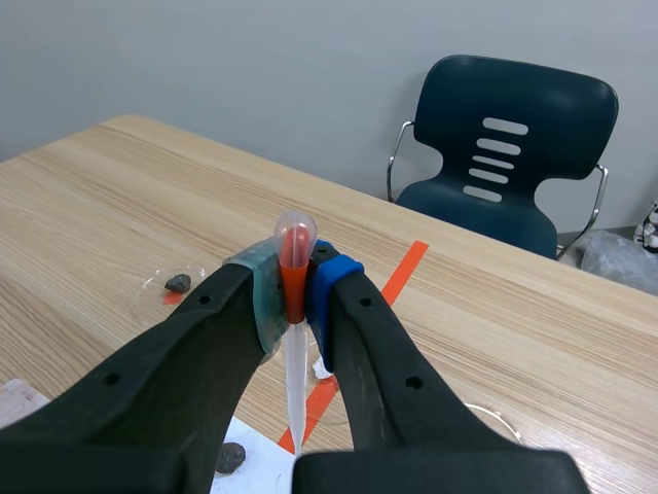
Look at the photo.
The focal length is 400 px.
Measured from the camera, the surface at <30, 266> is 48.6 cm away.
From where the picture was taken, the surface at <65, 75> is about 102.5 cm away.
Relative to the camera, the surface at <601, 417> sits at a depth of 37.1 cm.
The camera sees the surface at <173, 96> at a depth of 107.1 cm.
